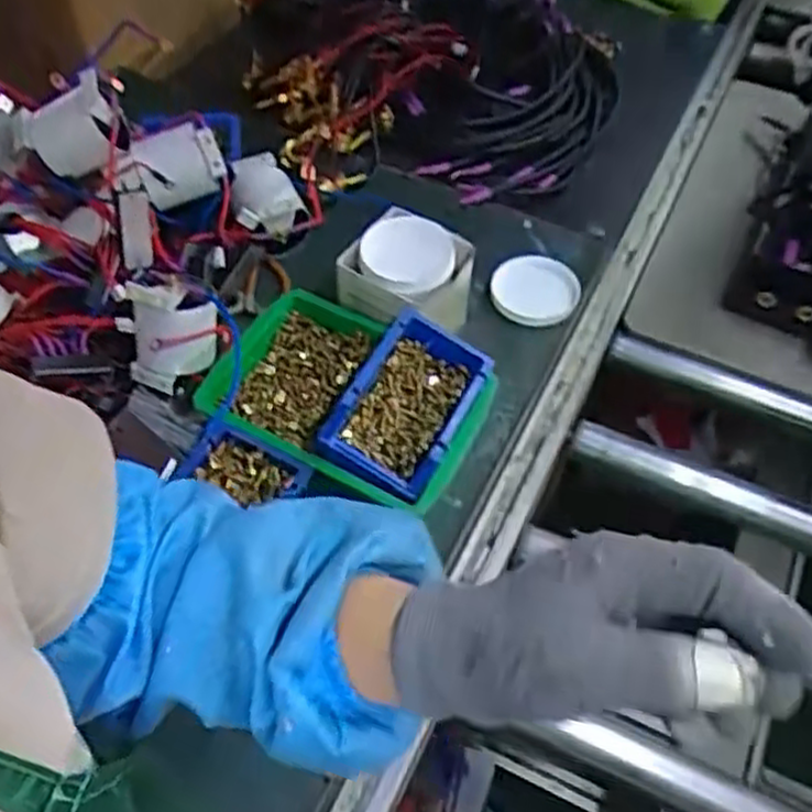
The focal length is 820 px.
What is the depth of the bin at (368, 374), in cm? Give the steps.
Endpoints: (458, 339), (364, 482)
True size ~ 15.7 cm
Apparent size = sqrt((458 - 364)**2 + (482 - 339)**2) = 171 px
Distance = focal length * true size / apparent size = 820 * 15.7 / 171 = 75.3 cm
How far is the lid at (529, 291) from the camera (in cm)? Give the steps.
Endpoints: (489, 291), (581, 291)
True size ~ 10.6 cm
Apparent size = 581 - 489 = 92 px
Distance = focal length * true size / apparent size = 820 * 10.6 / 92 = 94.5 cm
